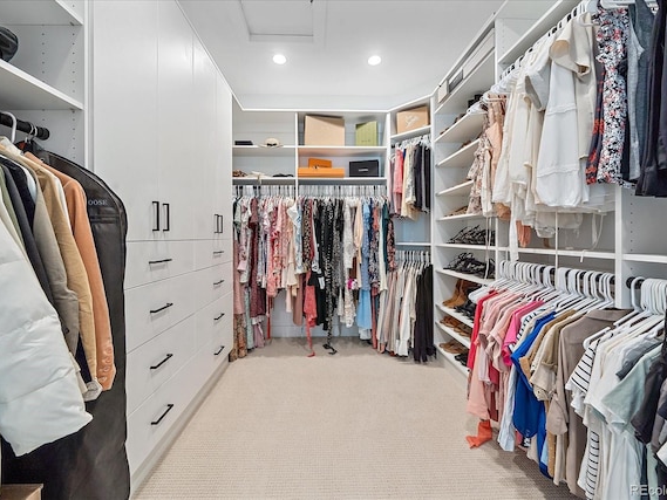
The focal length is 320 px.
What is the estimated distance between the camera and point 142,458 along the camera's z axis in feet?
4.41

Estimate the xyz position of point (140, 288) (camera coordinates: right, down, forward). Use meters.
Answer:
(-0.80, 0.16, 1.33)

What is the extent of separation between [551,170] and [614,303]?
1.77 ft

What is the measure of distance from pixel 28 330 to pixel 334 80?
3.17 metres

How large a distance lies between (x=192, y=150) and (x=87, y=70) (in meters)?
0.80

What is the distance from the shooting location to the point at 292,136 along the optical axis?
11.3ft

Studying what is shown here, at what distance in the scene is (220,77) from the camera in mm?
2365

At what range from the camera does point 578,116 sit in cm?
116

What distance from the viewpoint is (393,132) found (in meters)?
3.14

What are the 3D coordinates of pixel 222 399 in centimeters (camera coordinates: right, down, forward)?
(-74, 99, 213)

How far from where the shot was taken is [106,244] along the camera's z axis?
970 millimetres

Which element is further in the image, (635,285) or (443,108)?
(443,108)

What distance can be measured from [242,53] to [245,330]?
240 cm

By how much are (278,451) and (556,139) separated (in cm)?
184

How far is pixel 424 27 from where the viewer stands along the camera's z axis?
95.4 inches

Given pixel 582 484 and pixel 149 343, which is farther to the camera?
pixel 149 343

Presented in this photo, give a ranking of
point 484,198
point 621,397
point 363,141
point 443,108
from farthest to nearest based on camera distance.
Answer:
point 363,141, point 443,108, point 484,198, point 621,397

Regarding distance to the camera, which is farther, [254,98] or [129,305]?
[254,98]

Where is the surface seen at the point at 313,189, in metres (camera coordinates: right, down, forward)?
(-0.20, -0.60, 3.21)

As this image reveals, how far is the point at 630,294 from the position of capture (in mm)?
1150

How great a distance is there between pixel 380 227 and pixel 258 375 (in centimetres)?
160

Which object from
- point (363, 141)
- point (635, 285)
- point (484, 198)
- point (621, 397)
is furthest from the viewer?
point (363, 141)

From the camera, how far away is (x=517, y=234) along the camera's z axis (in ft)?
5.33
